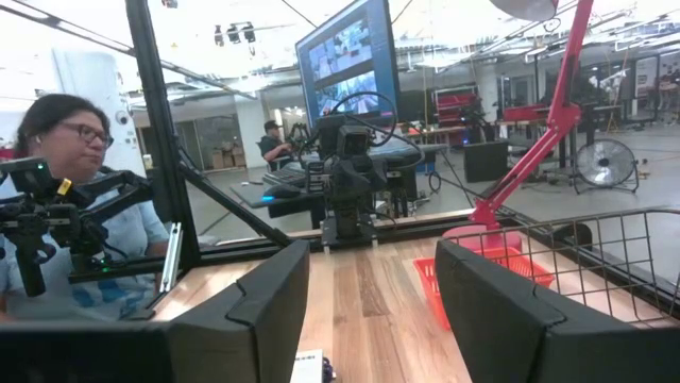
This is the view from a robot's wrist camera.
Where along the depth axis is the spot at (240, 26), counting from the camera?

Maybe 420.9 centimeters.

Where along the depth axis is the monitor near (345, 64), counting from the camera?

Maybe 127.5 centimeters.

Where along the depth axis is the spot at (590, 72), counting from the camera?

Maybe 399.3 centimeters.

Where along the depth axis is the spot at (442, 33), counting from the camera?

Maybe 415.2 centimeters.

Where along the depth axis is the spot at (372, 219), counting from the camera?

Maybe 82.8 centimeters.

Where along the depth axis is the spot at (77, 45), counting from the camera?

Maybe 347.2 centimeters.

